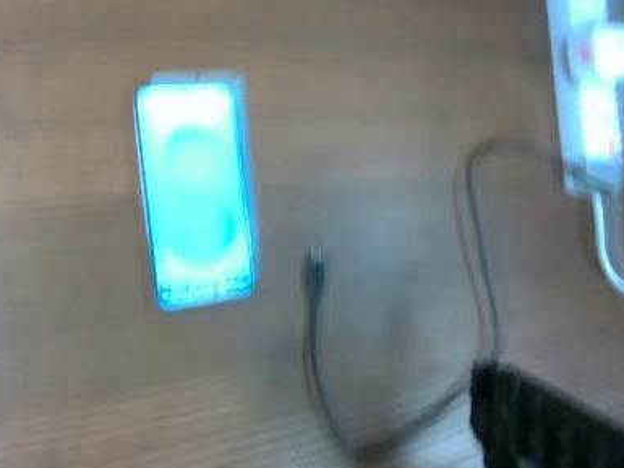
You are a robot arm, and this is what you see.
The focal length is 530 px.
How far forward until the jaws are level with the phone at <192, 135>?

0.271m

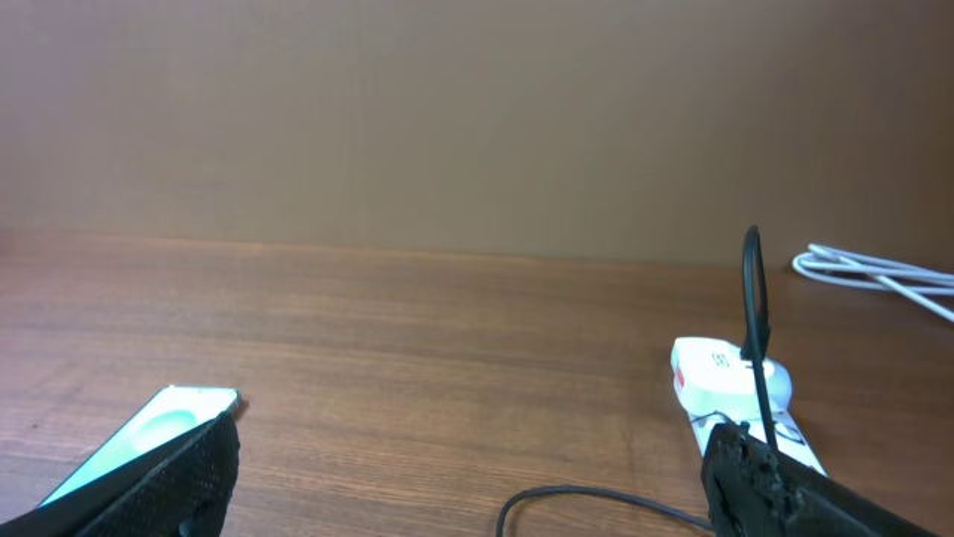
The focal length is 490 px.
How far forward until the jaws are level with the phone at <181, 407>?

0.217m

